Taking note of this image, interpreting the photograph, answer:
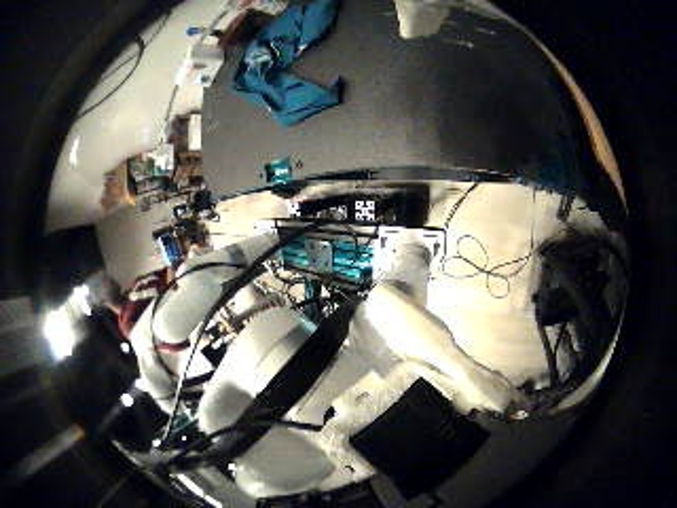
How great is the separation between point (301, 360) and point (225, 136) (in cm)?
65.6

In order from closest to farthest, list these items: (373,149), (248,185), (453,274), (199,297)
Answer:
(373,149) < (199,297) < (248,185) < (453,274)

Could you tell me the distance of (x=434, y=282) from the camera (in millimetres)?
1014

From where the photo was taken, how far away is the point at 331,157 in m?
0.25

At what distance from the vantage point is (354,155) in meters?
0.23

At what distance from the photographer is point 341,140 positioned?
0.745 ft

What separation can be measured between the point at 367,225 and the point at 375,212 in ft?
0.21

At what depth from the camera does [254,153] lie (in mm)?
343

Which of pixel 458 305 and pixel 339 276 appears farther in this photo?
pixel 458 305

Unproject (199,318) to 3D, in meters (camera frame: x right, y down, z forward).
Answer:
(-0.311, 0.154, 0.273)

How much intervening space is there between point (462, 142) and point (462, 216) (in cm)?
85.6

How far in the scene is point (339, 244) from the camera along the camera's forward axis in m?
0.41

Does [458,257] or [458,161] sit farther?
[458,257]

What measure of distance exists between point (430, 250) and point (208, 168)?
870 millimetres

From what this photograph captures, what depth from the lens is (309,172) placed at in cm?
28.1

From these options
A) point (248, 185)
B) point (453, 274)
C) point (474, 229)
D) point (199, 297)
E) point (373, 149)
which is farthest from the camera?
point (453, 274)

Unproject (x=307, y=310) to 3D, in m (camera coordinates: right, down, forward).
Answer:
(-0.125, 0.258, 0.665)

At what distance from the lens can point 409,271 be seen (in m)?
0.23

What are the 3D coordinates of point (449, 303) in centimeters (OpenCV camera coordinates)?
(83.5, 39.1, 99.4)

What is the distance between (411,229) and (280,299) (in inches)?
84.03

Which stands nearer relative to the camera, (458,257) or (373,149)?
(373,149)

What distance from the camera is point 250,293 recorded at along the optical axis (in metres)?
2.69

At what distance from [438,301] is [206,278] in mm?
1333
